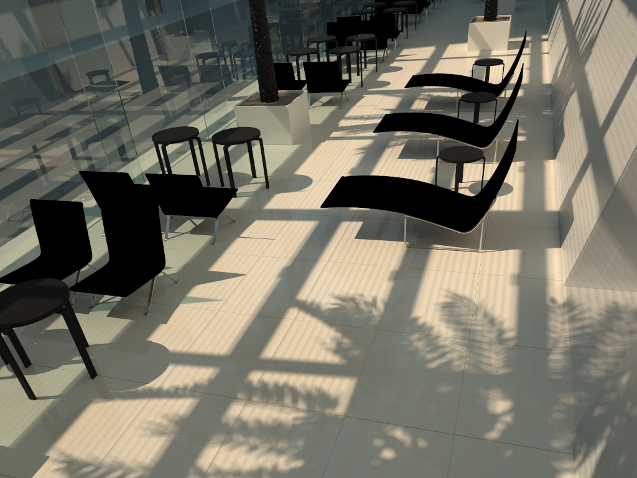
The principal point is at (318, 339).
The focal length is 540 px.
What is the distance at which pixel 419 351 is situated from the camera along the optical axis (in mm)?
4707

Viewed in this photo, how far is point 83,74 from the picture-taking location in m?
6.85

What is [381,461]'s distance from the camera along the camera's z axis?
149 inches

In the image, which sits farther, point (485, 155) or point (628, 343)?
point (485, 155)

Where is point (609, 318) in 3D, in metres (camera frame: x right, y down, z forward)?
(2.60, -0.19, 4.84)

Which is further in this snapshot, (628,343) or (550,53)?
(550,53)

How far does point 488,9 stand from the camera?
13.8m

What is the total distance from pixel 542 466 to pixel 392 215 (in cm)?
408

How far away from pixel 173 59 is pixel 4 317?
20.3 feet

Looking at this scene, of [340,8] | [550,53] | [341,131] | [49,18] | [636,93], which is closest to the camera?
[636,93]

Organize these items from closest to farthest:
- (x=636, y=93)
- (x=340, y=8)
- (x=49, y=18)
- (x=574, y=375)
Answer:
(x=574, y=375) → (x=636, y=93) → (x=49, y=18) → (x=340, y=8)

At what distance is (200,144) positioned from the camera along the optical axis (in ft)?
25.7

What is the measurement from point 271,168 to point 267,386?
511 centimetres

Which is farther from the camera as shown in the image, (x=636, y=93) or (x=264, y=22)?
(x=264, y=22)

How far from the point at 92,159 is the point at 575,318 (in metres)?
6.25

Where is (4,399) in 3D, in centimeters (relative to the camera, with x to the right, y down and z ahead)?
(-271, 52, 467)

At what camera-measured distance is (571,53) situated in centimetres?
938

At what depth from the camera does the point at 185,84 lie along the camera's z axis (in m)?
9.08

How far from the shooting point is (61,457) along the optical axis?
4.09 metres

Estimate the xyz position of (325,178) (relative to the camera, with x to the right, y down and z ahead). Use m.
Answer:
(0.10, -2.38, 8.03)

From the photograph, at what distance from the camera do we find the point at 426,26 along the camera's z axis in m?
17.7

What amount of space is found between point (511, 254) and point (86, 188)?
17.9ft

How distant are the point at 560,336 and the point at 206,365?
3110 mm
